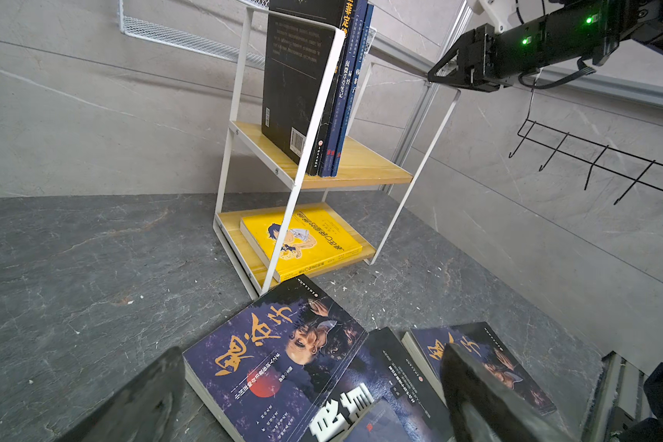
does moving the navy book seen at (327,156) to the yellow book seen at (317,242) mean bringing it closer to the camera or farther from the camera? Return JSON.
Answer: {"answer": "farther"}
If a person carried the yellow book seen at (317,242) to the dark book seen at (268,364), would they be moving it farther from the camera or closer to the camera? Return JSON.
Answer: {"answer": "closer"}
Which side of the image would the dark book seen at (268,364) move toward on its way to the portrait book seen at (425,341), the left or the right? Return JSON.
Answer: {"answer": "right"}
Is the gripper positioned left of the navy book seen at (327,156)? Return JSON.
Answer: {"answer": true}
